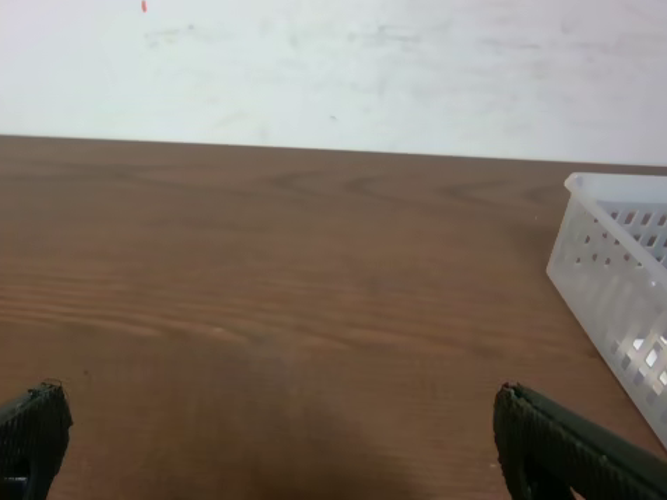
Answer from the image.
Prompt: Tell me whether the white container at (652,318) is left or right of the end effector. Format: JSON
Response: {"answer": "right"}

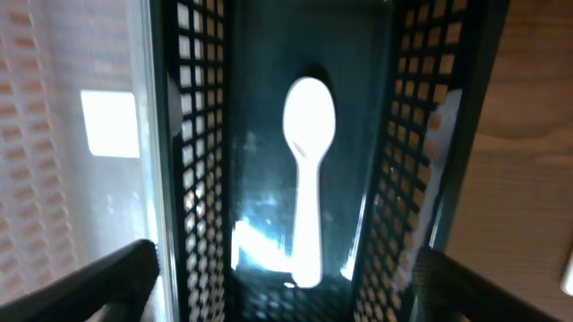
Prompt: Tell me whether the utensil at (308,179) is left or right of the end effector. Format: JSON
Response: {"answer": "right"}

